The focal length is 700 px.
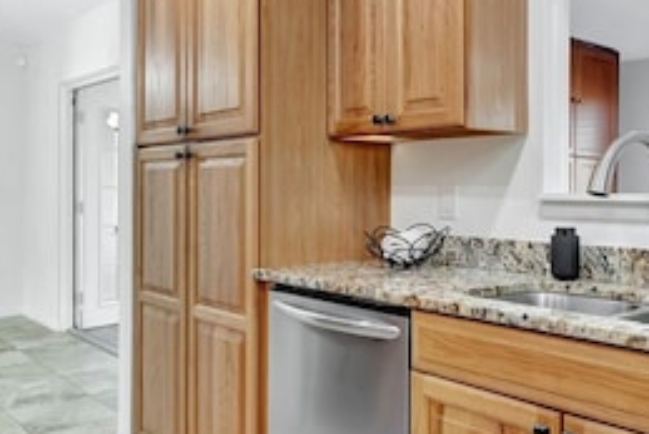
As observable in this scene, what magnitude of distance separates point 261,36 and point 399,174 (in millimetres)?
789

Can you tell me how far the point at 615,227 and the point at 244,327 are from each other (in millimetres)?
1257

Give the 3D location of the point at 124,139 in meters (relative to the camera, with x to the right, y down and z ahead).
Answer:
(-0.92, -0.36, 3.14)

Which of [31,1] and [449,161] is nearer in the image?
[449,161]

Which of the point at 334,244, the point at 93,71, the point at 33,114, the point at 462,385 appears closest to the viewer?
the point at 462,385

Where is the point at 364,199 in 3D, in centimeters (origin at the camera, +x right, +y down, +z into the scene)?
(15, -7, 273)

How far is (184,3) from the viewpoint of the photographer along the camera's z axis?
2.73m

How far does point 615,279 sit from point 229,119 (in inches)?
54.1

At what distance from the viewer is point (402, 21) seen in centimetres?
231

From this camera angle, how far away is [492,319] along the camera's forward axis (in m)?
1.67

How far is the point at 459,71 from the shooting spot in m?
2.15

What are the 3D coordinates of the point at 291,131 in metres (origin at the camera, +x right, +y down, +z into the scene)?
(-0.12, -0.31, 2.47)

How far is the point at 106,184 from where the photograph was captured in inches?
231

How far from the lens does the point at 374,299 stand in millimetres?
1970

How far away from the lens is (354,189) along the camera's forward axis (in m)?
2.69

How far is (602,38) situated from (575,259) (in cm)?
146

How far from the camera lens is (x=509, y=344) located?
1.64 metres

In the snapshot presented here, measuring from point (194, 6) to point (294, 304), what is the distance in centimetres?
125

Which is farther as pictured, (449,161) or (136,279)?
(136,279)

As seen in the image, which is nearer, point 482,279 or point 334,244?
point 482,279

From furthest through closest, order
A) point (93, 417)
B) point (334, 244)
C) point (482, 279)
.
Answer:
1. point (93, 417)
2. point (334, 244)
3. point (482, 279)

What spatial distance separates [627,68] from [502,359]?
1.94m

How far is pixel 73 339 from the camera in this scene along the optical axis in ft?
18.0
